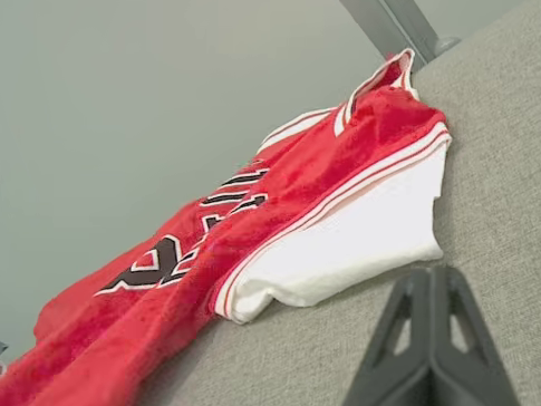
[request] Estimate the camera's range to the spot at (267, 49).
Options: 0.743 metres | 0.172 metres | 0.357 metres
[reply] 0.743 metres
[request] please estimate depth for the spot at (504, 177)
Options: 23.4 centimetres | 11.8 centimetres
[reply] 23.4 centimetres
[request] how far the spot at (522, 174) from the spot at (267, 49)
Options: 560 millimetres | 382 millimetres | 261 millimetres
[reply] 560 millimetres
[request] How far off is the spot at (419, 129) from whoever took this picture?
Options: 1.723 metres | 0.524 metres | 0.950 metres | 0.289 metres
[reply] 0.289 metres
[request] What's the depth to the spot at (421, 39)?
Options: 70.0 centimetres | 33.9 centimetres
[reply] 70.0 centimetres
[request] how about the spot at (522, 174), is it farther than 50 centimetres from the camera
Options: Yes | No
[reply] No
